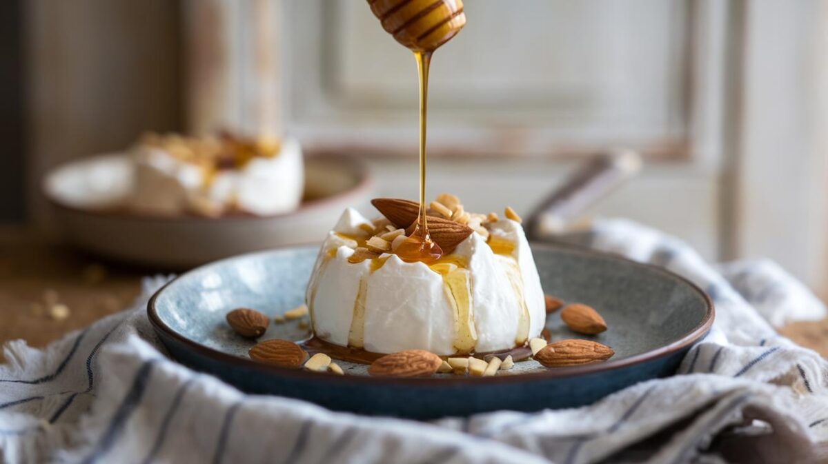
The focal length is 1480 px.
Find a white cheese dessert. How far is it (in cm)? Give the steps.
Location: (424, 292)
Endpoints: (308, 287), (541, 290)
Size in pixels = √((541 - 308)² + (290 - 287)²) = 233 px
True size ≈ 7.4 cm
Depth = focal length · true size / size in pixels = 1480 · 7.4 / 233 = 47.0 cm
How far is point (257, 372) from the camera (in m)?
0.42
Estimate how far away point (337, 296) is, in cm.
47.7
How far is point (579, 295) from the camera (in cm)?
54.2
